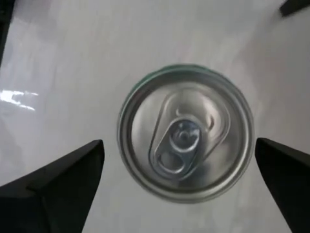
Measured point to point, the point at (5, 77) and the green can near (185, 132) are 8 inches apart.
The photo places the point at (90, 82) at a depth of 9 inches.
Between the green can near (185, 132) and the point at (61, 165), the object deeper in the scene is the green can near (185, 132).
The point at (170, 145) sits 8 inches from the camera.
Of the pair the point at (43, 199) and the point at (246, 9), the one farther out is the point at (246, 9).
Looking through the camera, the point at (5, 77) is about 9 inches away.
The point at (290, 63) appears at a camera distance of 8 inches.
